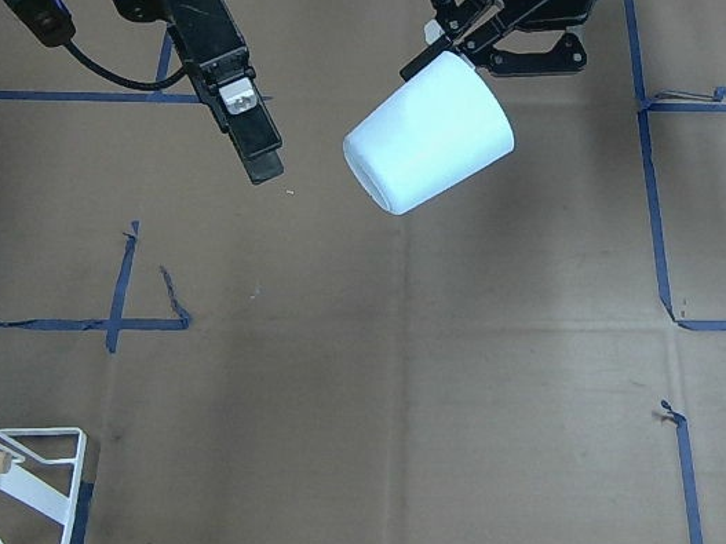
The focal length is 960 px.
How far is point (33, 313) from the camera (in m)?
0.841
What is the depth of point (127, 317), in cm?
84.8
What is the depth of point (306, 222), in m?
0.902
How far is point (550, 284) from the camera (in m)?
0.881
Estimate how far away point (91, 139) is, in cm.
93.8
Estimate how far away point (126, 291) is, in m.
0.861
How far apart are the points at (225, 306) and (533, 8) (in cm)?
43.8
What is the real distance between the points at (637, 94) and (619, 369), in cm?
29.8
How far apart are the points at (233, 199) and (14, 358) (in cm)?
23.1
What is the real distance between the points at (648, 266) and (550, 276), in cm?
9.3
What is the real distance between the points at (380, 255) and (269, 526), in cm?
25.3
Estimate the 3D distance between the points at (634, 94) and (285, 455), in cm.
49.1
